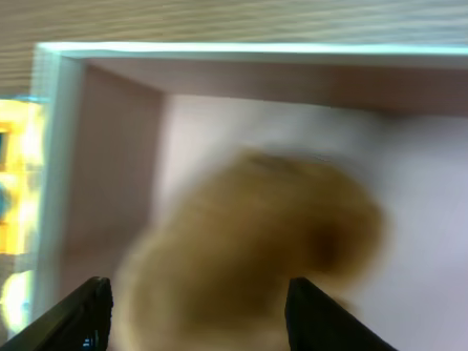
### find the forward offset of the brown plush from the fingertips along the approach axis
approx. 3.1 inches

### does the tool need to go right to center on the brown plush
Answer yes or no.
yes

